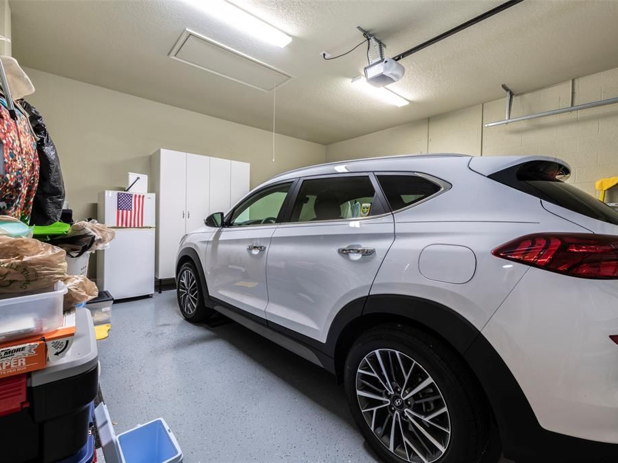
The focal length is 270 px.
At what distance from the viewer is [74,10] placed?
254 cm

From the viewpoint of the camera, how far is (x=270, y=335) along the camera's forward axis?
187 centimetres

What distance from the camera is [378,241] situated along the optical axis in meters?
1.29

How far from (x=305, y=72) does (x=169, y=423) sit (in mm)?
3816

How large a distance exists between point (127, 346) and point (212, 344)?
2.35ft

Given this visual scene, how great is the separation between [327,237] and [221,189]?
3.68 meters

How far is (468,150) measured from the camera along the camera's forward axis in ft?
15.3

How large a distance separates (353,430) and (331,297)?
28.8 inches

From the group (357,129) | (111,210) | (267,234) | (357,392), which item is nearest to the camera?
(357,392)

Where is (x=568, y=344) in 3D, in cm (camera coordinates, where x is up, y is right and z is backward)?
(-35, 79, -84)

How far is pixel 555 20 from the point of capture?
101 inches

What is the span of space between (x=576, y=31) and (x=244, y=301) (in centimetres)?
411

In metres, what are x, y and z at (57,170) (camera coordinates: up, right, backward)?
(0.44, -1.79, -1.92)

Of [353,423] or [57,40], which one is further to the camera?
[57,40]

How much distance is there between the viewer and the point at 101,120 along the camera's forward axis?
403 centimetres

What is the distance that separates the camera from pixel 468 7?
8.02 ft

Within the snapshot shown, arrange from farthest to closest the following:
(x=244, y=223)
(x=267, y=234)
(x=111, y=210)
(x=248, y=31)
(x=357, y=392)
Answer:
(x=111, y=210) > (x=248, y=31) > (x=244, y=223) > (x=267, y=234) > (x=357, y=392)

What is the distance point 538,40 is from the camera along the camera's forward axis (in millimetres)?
2858

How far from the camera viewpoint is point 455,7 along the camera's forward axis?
8.05ft

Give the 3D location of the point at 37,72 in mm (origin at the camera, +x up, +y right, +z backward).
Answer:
(2088, -3578, -3550)

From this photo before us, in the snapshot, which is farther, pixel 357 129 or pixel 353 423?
pixel 357 129

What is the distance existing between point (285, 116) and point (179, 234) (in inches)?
112

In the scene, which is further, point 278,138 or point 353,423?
point 278,138
